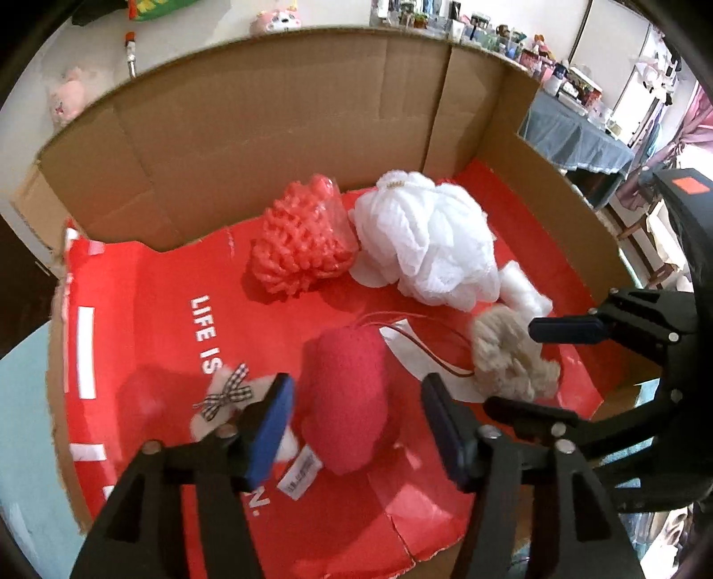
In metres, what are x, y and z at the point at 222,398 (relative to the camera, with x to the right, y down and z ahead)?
(-0.070, 0.047, 0.125)

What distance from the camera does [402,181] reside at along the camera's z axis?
0.130m

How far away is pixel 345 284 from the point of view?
176 mm

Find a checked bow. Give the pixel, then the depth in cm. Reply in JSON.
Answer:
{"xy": [227, 396], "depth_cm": 12.6}

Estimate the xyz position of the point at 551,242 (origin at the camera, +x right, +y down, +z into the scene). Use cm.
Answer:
(16.5, -5.6, 18.4)

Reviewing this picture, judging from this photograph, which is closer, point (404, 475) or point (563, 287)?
point (404, 475)

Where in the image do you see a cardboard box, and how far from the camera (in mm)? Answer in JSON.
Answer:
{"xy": [268, 147], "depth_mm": 148}

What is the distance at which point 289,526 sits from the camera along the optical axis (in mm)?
109

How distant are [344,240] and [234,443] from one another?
0.368 ft

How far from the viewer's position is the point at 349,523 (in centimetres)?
11.2

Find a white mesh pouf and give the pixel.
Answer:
(428, 249)

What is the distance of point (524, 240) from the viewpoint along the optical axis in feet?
0.665

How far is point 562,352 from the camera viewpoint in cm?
16.7

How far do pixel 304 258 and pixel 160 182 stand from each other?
11.4 cm

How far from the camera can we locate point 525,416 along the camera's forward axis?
10.5cm

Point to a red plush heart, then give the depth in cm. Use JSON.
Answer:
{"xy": [346, 401], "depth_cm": 11.3}

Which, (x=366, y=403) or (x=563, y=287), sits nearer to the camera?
(x=366, y=403)

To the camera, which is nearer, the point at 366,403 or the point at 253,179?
the point at 366,403

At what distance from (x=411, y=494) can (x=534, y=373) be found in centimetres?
10.0

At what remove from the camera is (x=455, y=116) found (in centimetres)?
17.3
